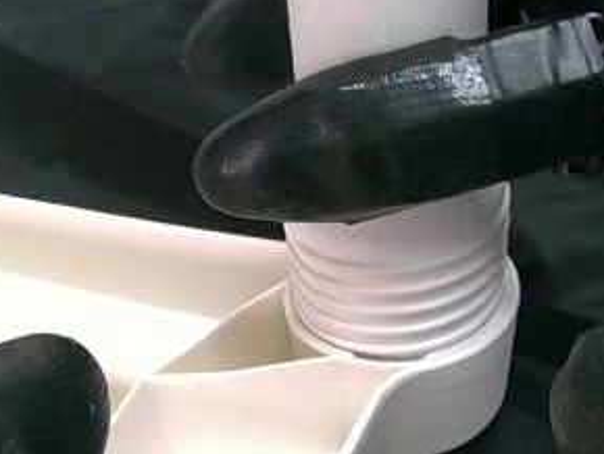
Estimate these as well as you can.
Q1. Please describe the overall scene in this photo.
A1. The photo is a close view of pale plastic parts against a dark, cloth-like background. Dark, rounded gripper fingers are visible, with one extending across the front of an upright object. More dark, rounded shapes appear at the lower left and lower right edges.

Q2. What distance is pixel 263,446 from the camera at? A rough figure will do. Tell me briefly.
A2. Roughly 189 millimeters.

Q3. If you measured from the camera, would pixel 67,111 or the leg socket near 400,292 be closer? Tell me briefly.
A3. The leg socket near 400,292.

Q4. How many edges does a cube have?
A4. Twelve edges.

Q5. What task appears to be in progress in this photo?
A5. Assembling a piece of plastic furniture.

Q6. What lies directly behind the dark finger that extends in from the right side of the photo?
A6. A white cylindrical part stands directly behind that finger.

